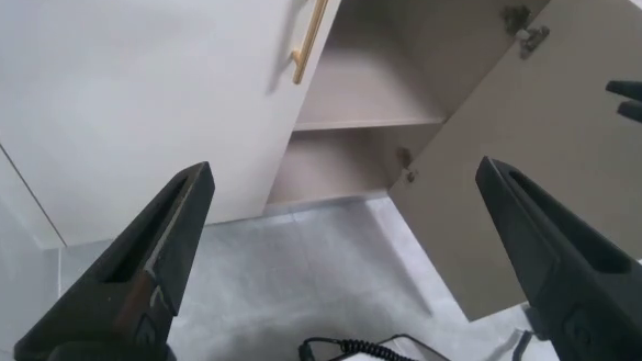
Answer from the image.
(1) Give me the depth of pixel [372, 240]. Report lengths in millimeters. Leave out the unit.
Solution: 1052
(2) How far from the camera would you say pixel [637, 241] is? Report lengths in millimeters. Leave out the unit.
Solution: 504
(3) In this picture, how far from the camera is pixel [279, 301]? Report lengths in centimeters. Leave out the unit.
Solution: 87.4
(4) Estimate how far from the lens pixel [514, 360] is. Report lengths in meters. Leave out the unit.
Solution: 0.992
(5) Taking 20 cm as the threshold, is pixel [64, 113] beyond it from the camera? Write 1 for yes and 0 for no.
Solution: 1
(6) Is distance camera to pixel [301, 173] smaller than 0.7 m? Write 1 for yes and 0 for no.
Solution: 0
